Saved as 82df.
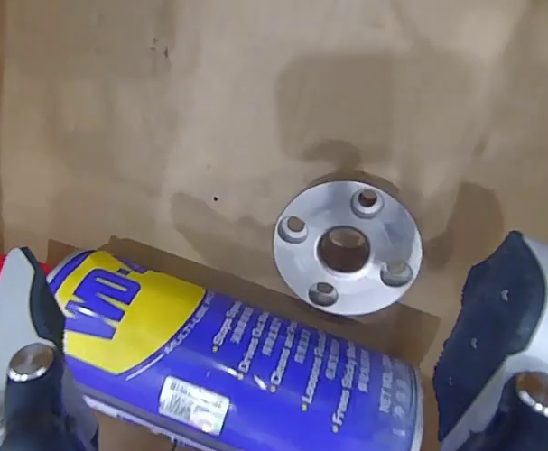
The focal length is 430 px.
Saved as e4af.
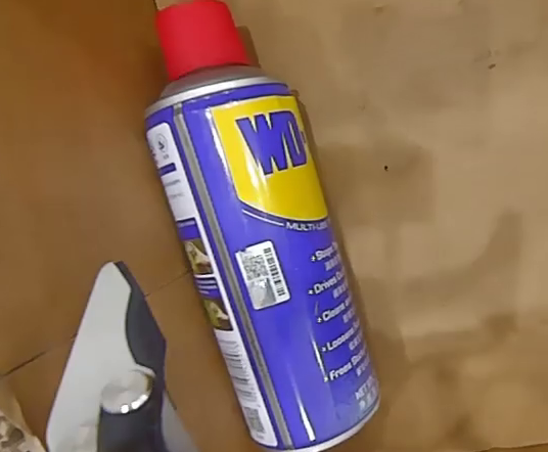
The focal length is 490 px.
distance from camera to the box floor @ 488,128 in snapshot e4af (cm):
21
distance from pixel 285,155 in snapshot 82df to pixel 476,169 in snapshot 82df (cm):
7
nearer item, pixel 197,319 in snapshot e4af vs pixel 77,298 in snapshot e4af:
pixel 77,298 in snapshot e4af
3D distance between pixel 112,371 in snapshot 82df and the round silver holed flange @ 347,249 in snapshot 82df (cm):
10
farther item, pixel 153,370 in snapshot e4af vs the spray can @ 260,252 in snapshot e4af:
spray can @ 260,252 in snapshot e4af
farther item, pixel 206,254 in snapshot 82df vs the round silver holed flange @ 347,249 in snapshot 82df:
pixel 206,254 in snapshot 82df
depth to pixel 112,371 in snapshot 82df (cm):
16
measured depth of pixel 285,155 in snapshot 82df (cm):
18
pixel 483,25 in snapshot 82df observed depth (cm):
14
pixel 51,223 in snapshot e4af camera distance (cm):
17
